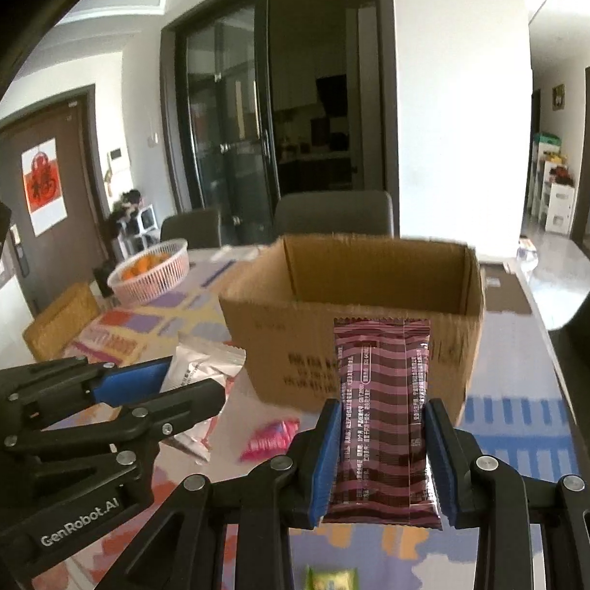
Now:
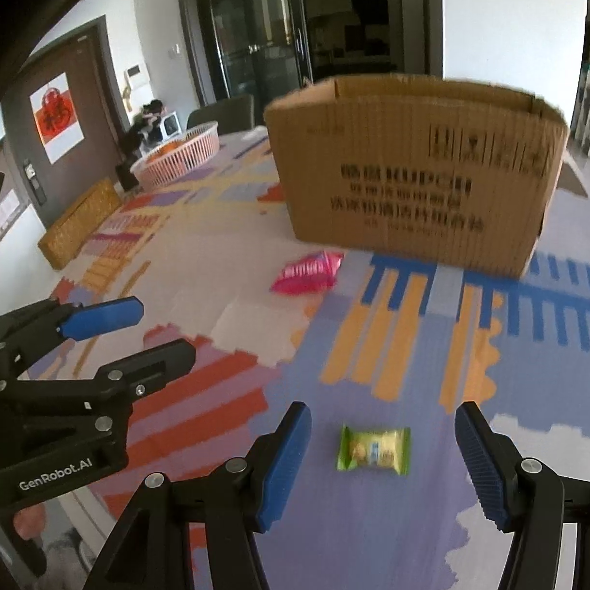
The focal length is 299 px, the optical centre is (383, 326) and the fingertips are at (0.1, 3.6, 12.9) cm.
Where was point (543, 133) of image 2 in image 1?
[457, 330]
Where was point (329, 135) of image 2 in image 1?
[273, 330]
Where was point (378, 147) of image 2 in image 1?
[317, 344]
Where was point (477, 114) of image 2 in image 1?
[397, 322]
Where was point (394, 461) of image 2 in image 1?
out of view
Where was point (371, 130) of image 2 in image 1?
[308, 331]
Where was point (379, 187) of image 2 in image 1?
[321, 373]
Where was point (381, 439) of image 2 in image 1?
[336, 577]
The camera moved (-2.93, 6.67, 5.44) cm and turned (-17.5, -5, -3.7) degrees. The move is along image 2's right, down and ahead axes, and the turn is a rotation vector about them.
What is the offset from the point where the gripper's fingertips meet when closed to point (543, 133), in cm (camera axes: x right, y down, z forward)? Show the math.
Match in image 1: (457, 330)
Lens distortion: too large to triangulate
Depth ~ 14.0 cm
Right of the camera ~ 10.2 cm
Down from the camera ~ -12.3 cm
From the fingertips = (right, down, depth) - fingertips = (10.2, -12.3, 14.0) - (0.1, 3.6, 12.9) = (10.1, -15.9, 1.1) cm
Between the fingers? no
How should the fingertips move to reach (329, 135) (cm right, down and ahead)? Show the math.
Match in image 1: (273, 330)
Lens distortion: too large to triangulate
Depth ~ 18.9 cm
Right of the camera ~ -4.1 cm
Down from the camera ~ -14.4 cm
From the fingertips = (right, down, depth) - fingertips = (-4.1, -14.4, 18.9) - (0.1, 3.6, 12.9) = (-4.2, -18.0, 6.0) cm
Between the fingers? no
